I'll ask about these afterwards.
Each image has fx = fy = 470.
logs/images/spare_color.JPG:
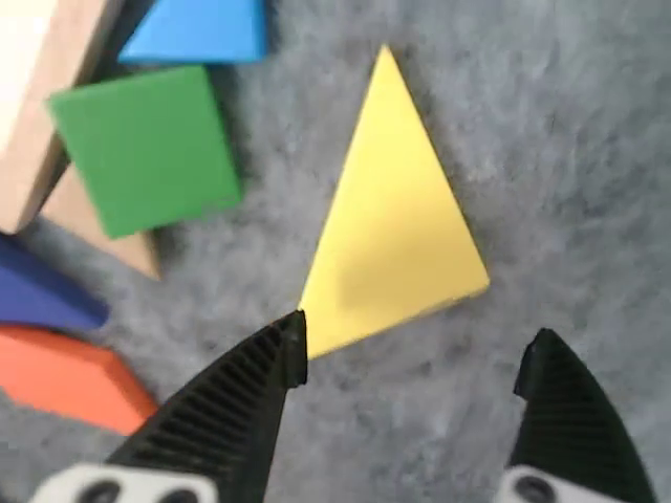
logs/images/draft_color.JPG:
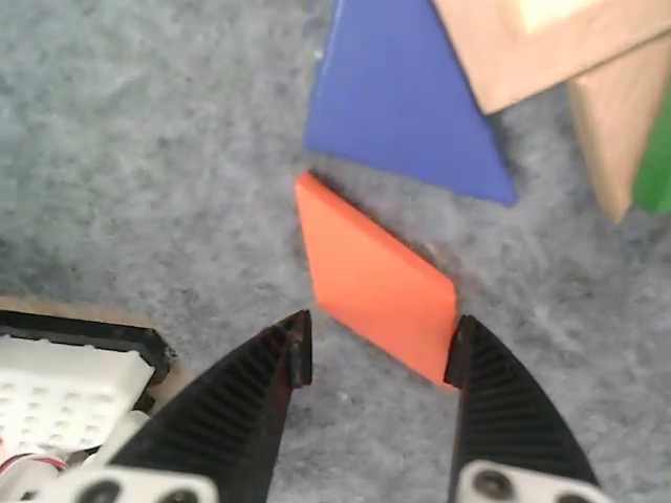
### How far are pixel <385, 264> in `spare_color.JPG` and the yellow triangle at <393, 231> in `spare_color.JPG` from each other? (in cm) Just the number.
1.1

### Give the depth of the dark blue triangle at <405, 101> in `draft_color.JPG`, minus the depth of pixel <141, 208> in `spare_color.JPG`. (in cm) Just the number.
-2.1

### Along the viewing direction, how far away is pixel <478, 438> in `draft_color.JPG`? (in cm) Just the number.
8.5

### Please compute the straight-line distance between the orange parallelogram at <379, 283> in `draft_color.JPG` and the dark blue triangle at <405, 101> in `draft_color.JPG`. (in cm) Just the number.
4.8

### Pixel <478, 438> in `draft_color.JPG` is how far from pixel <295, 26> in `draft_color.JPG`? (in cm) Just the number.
8.9

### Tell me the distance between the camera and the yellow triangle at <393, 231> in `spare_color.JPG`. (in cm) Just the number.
13.4

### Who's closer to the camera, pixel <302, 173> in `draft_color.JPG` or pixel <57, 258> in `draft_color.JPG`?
pixel <302, 173> in `draft_color.JPG`

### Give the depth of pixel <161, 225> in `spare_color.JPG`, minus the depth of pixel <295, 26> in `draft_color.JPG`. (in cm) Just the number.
3.7

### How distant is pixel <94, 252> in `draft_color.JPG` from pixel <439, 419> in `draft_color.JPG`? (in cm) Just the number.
12.0

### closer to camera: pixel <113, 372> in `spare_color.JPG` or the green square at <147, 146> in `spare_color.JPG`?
green square at <147, 146> in `spare_color.JPG`

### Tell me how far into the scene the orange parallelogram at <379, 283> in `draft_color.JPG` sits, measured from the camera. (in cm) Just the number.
12.6

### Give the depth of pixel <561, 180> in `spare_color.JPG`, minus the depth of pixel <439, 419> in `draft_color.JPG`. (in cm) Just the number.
-2.7

